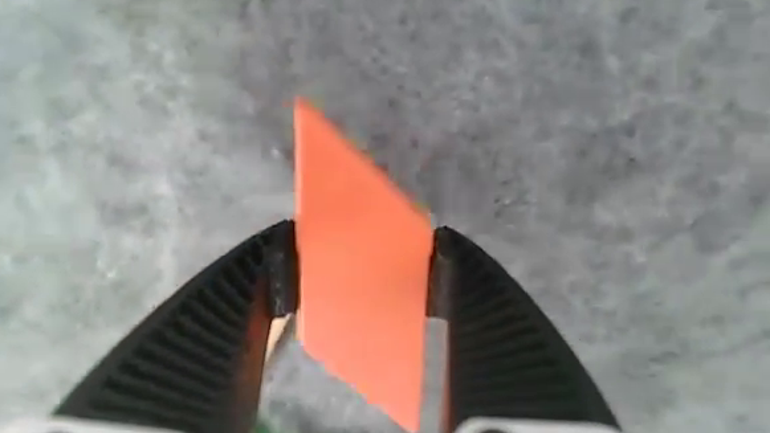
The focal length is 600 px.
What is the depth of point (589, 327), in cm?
14.7
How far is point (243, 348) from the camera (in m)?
0.09
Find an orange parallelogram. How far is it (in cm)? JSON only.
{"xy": [365, 239], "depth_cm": 11.7}
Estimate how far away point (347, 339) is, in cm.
12.3
